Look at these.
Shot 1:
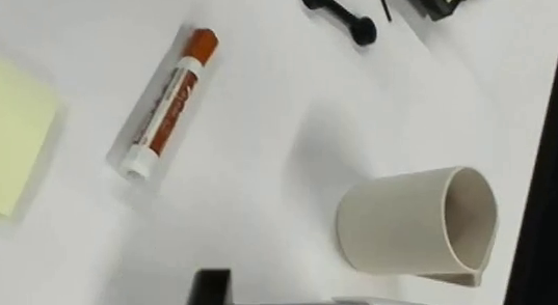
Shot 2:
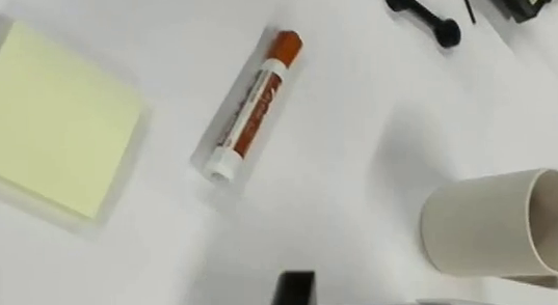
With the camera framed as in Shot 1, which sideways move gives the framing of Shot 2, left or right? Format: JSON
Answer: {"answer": "left"}
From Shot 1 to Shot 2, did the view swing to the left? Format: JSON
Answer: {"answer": "yes"}
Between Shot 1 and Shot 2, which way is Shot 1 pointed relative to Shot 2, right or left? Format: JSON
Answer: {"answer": "right"}
